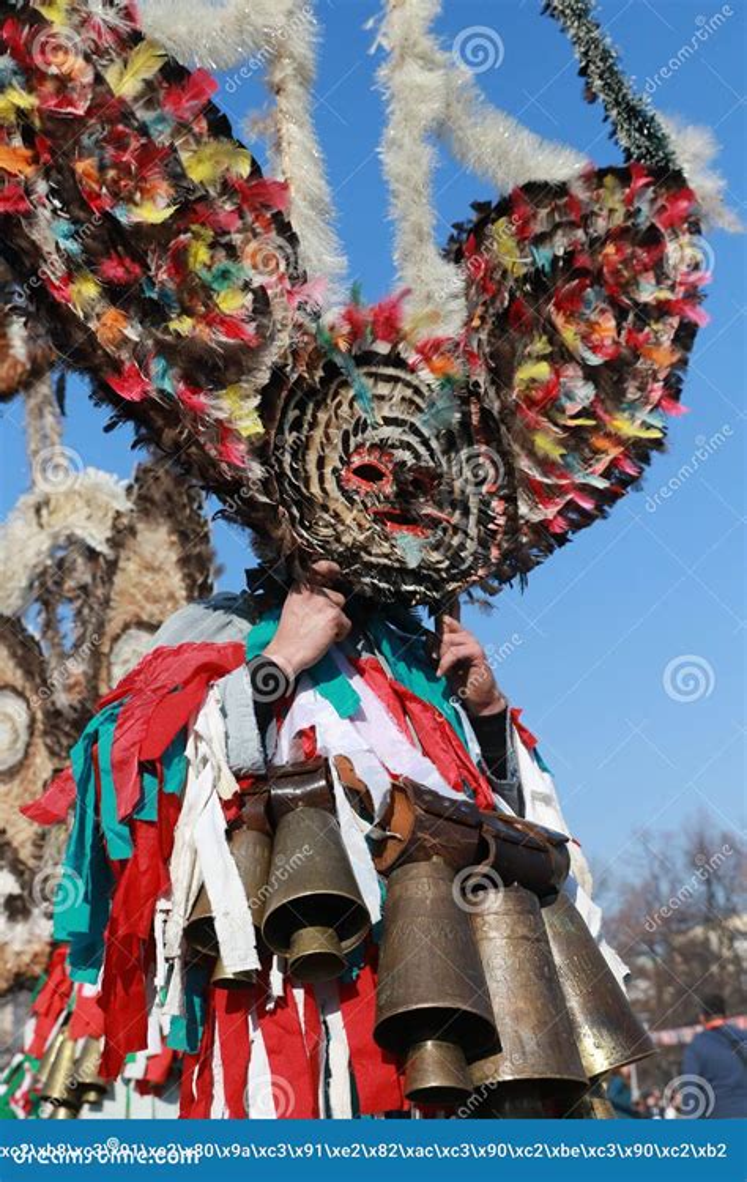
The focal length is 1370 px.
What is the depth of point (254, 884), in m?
3.039
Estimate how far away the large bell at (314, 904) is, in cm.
298.4
